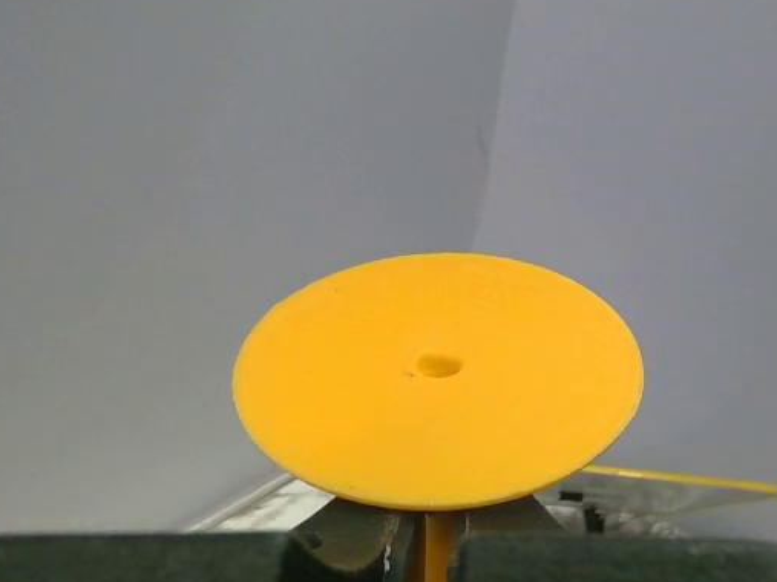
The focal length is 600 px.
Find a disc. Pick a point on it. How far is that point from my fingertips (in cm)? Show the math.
Where the fingertips would meet: pixel (449, 429), depth: about 14.9 cm
Disc: pixel (419, 380), depth: about 10.9 cm
Forward = object depth - fingertip depth = 10.9 - 14.9 = -4.0 cm
Right of the fingertips: about -0.4 cm
Down from the fingertips: about -1.4 cm
Total distance = sqrt(forward^2 + right^2 + down^2) = sqrt((-4.0)^2 + (-0.4)^2 + (-1.4)^2) = 4.3 cm
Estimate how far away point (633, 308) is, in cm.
79.5
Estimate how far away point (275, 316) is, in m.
0.123
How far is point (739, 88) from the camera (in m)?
0.614
